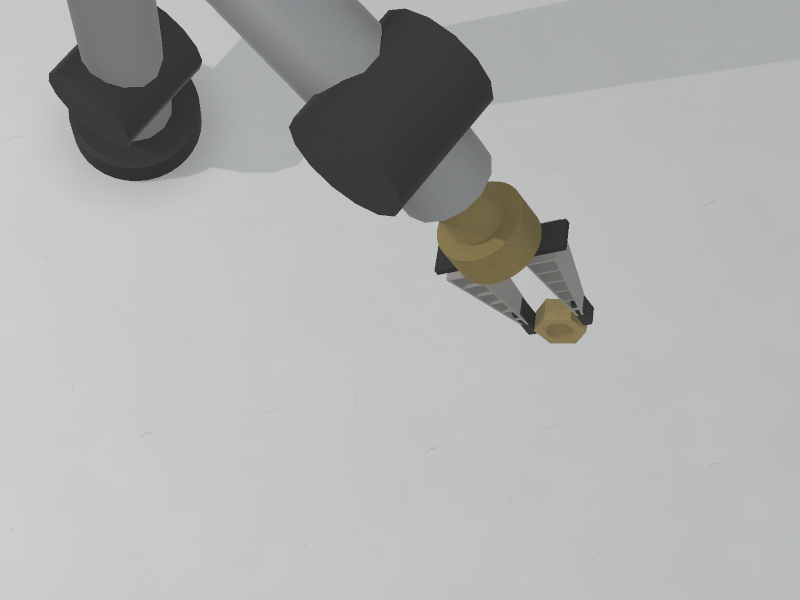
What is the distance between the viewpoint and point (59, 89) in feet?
4.441

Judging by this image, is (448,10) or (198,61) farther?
(448,10)

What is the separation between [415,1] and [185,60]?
26.0 centimetres

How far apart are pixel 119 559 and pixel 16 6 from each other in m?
0.509

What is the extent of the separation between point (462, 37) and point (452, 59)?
0.533 meters

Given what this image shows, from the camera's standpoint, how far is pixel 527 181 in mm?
1456

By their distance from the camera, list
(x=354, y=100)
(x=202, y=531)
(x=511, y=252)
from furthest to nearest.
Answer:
(x=202, y=531) → (x=511, y=252) → (x=354, y=100)

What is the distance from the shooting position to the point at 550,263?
3.613 ft

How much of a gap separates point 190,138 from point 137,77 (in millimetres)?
121

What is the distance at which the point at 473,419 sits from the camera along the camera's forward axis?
138.1 centimetres

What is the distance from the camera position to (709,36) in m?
1.514

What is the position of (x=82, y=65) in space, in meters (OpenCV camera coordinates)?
(-0.251, -0.185, 1.316)

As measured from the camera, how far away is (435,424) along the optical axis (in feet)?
4.522

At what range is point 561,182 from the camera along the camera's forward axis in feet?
4.782

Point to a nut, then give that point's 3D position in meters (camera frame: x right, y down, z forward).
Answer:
(558, 323), at (0.110, 0.016, 1.161)

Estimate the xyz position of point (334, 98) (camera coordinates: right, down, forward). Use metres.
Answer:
(-0.038, -0.117, 0.967)

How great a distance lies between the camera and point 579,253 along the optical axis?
1436 mm

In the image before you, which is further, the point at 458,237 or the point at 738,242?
the point at 738,242
